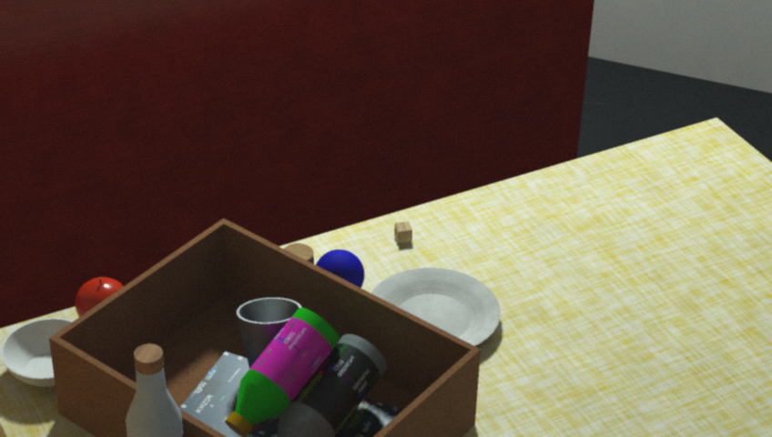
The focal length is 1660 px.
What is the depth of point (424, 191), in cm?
285.4
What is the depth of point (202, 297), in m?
2.129
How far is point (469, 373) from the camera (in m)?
1.922
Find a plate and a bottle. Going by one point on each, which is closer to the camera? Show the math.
Plate: at (444, 300), depth ≈ 217.2 cm
Bottle: at (282, 370), depth ≈ 186.9 cm
Depths: 186.9 < 217.2
Closer: bottle
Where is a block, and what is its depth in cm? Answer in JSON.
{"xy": [403, 232], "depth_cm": 226.6}
